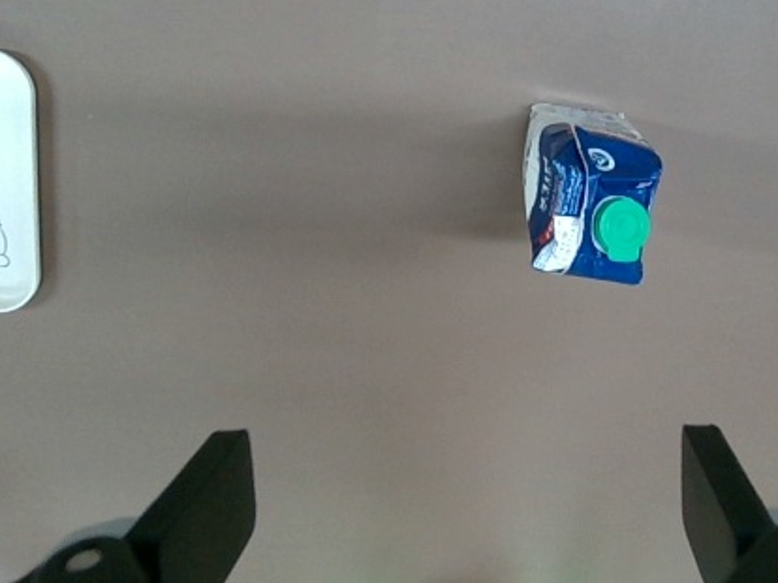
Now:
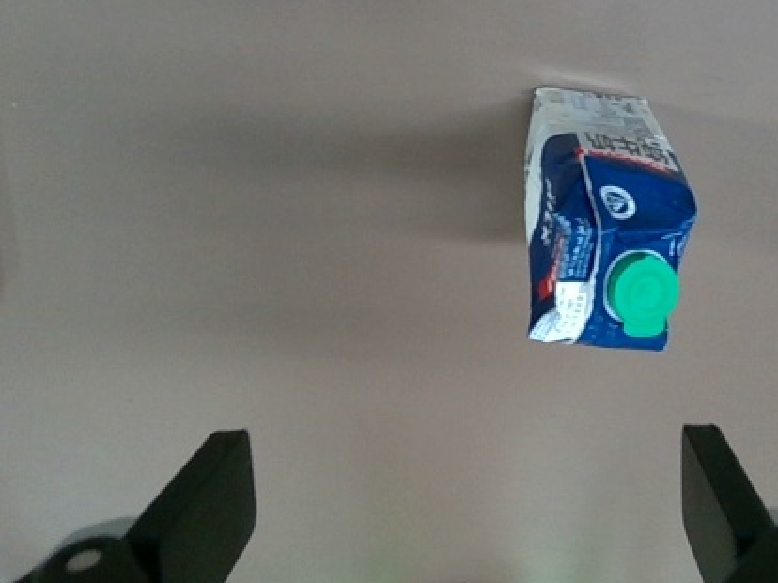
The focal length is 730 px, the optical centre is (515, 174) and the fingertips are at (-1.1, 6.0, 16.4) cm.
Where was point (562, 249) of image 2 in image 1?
[559, 189]
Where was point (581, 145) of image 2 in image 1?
[572, 126]
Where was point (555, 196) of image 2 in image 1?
[551, 157]
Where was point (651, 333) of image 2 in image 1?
[629, 260]
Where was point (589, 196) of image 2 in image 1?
[579, 152]
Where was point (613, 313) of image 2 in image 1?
[598, 244]
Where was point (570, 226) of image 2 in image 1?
[564, 171]
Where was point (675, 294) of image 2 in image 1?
[647, 229]
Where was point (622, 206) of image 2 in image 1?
[605, 162]
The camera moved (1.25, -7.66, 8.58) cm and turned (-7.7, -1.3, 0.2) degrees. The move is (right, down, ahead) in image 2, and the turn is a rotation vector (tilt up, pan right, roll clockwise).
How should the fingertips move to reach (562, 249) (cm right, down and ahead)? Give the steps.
In image 1: (559, 189)
Lens distortion: small
Without the rotation = (559, 189) rotated by (7.7, 1.3, -0.2) degrees = (576, 90)
Shift in y = 90 − 249 = -159 px
Pixels from centre = 90 − 174 = -84 px
Depth = (focal length × move down − pixels from centre × move ahead) / shift = (730 × (-7.66) − (-84) × 8.58) / (-159) = (-5591.8 − (-720.72)) / (-159) = -4871.08 / (-159) = 30.6 cm
Right of the camera = (x − centre x) × depth / focal length = (562 − 515) × 30.6 / 730 = 2.0 cm
Down from the camera = (y − centre y) × depth / focal length = (249 − 174) × 30.6 / 730 = 3.1 cm
Offset = (right, down, depth) − fingertips = (2.0, 3.1, 30.6) − (-1.1, 6.0, 16.4) = (3.1, -2.9, 14.2) cm
Between the fingers? no
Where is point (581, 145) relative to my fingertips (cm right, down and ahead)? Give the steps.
In image 1: (572, 126)
Lens distortion: small
Without the rotation = (572, 126) rotated by (7.7, 1.3, -0.2) degrees = (590, 26)
Shift in y = 26 − 145 = -119 px
Pixels from centre = 26 − 174 = -148 px
Depth = (focal length × move down − pixels from centre × move ahead) / shift = (730 × (-7.66) − (-148) × 8.58) / (-119) = (-5591.8 − (-1269.84)) / (-119) = -4321.96 / (-119) = 36.3 cm
Right of the camera = (x − centre x) × depth / focal length = (581 − 515) × 36.3 / 730 = 3.3 cm
Down from the camera = (y − centre y) × depth / focal length = (145 − 174) × 36.3 / 730 = -1.4 cm
Offset = (right, down, depth) − fingertips = (3.3, -1.4, 36.3) − (-1.1, 6.0, 16.4) = (4.4, -7.4, 19.9) cm
Between the fingers? no
